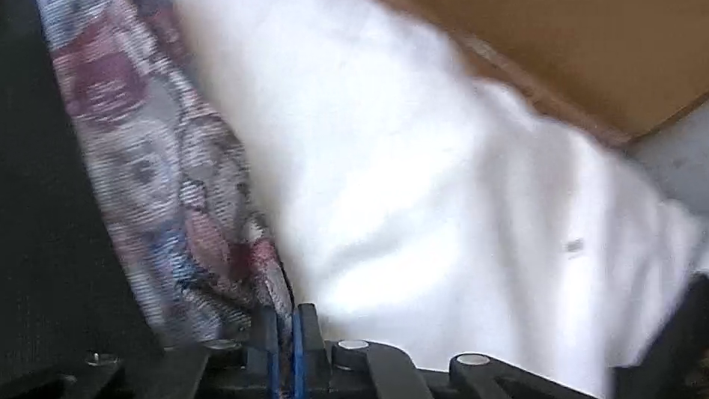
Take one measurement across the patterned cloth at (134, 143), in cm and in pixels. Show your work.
Actual span ≈ 4.2 cm
Edges: (84, 162), (217, 113)
Span in pixels = √((217 - 84)² + (162 - 113)²) = 142 px
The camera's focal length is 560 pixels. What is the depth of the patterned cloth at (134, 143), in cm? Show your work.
Distance = focal length × actual span / span in pixels = 560 × 4.2 / 142 = 16.6 cm
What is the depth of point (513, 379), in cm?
8.3
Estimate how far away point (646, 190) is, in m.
0.20
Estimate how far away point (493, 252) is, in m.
0.17
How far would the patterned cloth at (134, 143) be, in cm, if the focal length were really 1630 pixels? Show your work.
Distance = focal length × actual span / span in pixels = 1630 × 4.2 / 142 = 48.2 cm
